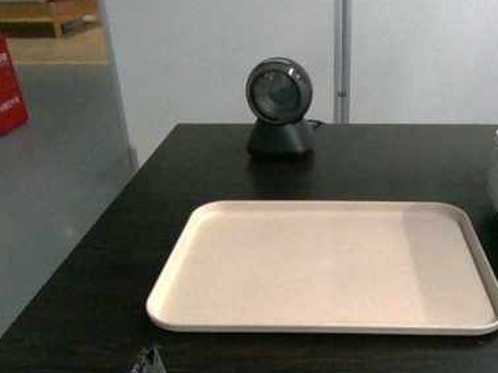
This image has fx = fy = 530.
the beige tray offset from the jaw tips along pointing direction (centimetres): 35.9
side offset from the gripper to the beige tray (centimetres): 6.8 left
